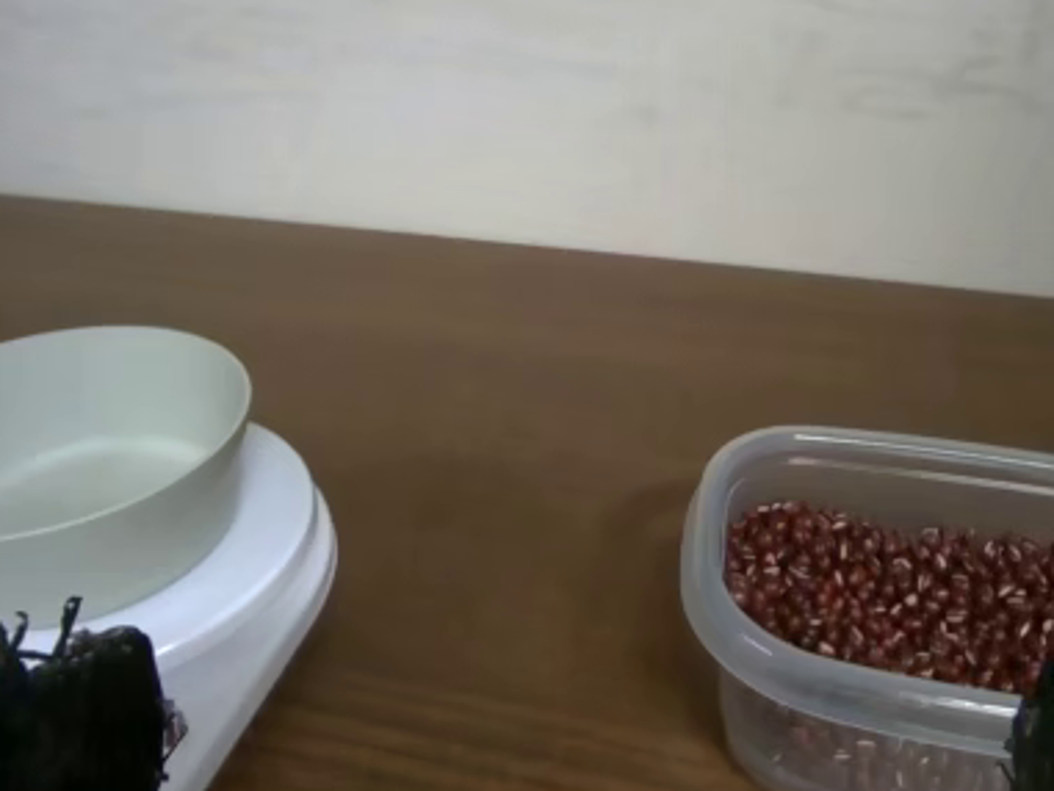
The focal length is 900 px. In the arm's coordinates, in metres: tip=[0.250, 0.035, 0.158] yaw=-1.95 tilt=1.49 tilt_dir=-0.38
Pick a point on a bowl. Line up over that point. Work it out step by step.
Bowl: pixel (31, 477)
Spot straight below the gripper: below the picture
Error right in the picture ≈ -0.206 m
Error up in the picture ≈ 0.193 m
Picture right, in the arm's axes = (cos(yaw), sin(yaw)) = (cos(-1.95), sin(-1.95)) = (-0.370, -0.929)
Picture up, in the arm's axes = (-sin(yaw), cos(yaw)) = (0.929, -0.370)
Move = error right * picture right + error up * picture up = -0.206 * (-0.370, -0.929) + 0.193 * (0.929, -0.370) = (0.256, 0.120) m
New position = tip + move = (0.250, 0.035) + (0.256, 0.120) = (0.506, 0.155) m
Distance to move = sqrt(0.256^2 + 0.120^2) = 0.283 m
Already lined up (within 0.02 m)? 0.283 >= 0.02, so no
